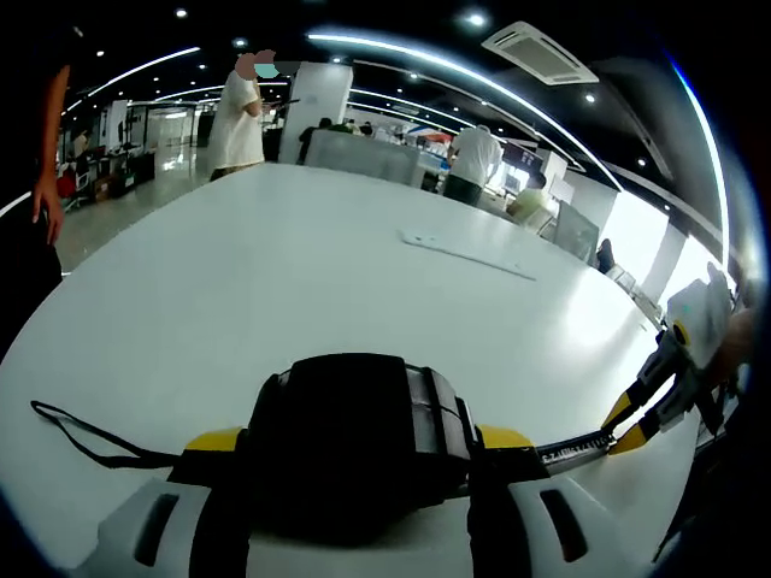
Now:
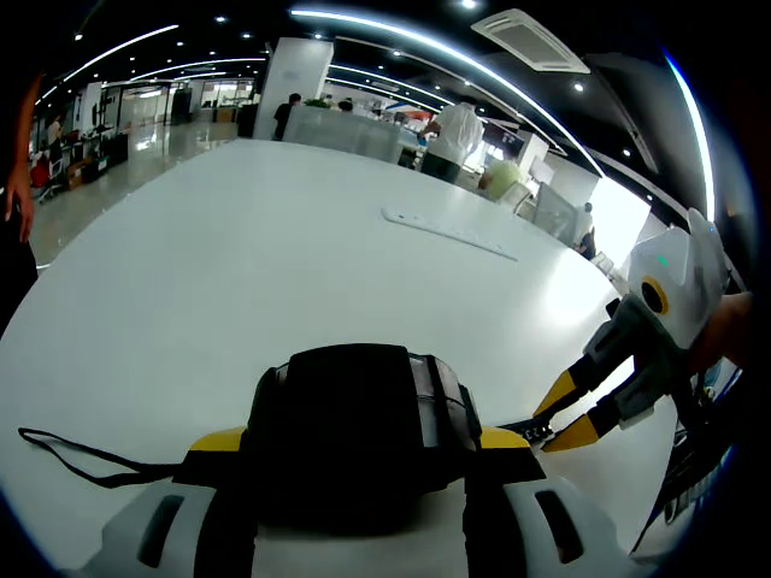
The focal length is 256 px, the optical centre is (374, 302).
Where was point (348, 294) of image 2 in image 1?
[363, 313]
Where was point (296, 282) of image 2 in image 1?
[313, 301]
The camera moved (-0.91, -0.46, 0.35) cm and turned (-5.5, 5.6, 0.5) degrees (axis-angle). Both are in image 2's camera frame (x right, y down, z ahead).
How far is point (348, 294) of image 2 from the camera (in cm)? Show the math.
Match in image 1: (363, 313)
Lens distortion: small
Without the rotation = (363, 313) rotated by (5.5, -5.6, -0.5) degrees = (338, 289)
Disparity in x = 338 − 348 = -10 px
Pixels from centre = 338 − 374 = -36 px
Depth = (focal length × move right − pixels from centre × move ahead) / disparity = (256 × (-0.91) − (-36) × 0.35) / (-10) = (-232.96 − (-12.6)) / (-10) = -220.36 / (-10) = 22.0 cm
